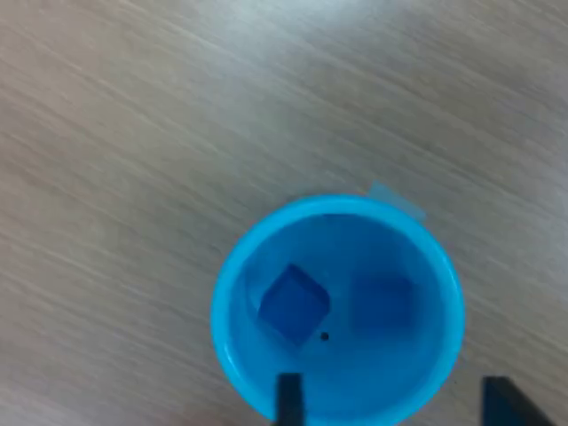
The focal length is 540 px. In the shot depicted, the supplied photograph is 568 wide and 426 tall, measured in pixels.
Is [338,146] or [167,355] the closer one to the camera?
[338,146]

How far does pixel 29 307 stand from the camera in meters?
0.29

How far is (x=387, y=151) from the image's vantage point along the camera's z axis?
10.88 inches

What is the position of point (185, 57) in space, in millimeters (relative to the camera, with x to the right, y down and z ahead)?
(-49, -78, 270)

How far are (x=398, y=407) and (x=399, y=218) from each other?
7.8 cm

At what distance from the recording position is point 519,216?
0.28m

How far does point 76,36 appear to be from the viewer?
269mm

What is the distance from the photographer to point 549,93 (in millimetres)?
270

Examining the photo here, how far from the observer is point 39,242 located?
0.29 m

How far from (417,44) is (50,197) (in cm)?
20.1

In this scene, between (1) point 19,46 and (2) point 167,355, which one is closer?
(1) point 19,46

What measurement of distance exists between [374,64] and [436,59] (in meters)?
0.03

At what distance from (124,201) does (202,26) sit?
9.7 cm

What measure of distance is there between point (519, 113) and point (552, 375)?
14.2 centimetres

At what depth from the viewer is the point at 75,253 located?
288mm

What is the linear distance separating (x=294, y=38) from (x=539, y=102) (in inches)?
4.92

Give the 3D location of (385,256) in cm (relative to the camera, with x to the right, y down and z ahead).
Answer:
(5.2, 2.1, 27.5)

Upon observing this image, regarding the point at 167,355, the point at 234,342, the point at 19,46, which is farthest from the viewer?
the point at 167,355

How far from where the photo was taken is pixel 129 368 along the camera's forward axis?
299mm

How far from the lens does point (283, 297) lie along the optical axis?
26.7 cm

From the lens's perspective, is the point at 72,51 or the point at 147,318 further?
the point at 147,318

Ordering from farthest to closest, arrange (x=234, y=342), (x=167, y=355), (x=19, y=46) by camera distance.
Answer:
(x=167, y=355), (x=19, y=46), (x=234, y=342)

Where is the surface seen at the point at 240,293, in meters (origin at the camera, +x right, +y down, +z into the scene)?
(-0.020, 0.037, 0.254)
